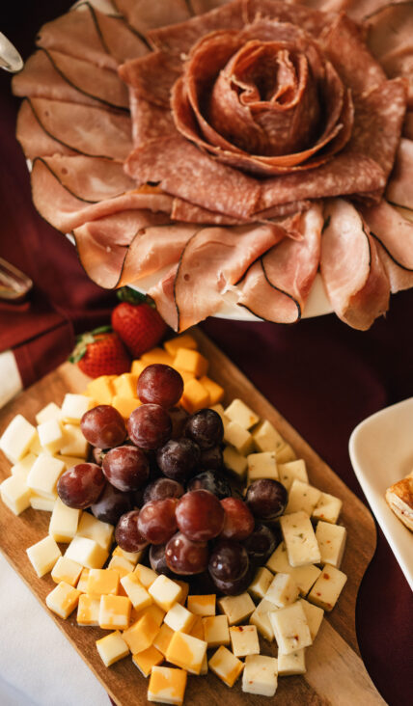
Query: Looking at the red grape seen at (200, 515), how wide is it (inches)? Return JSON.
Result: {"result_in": 0.9}
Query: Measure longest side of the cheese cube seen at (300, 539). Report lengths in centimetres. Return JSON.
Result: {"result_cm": 2.6}
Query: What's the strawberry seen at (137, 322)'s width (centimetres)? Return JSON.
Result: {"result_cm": 2.7}
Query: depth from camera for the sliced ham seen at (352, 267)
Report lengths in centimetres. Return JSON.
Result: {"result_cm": 43.5}
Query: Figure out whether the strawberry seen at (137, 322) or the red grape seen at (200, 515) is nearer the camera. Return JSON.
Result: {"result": "red grape"}
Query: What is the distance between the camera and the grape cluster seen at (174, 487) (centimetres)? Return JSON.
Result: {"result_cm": 41.5}
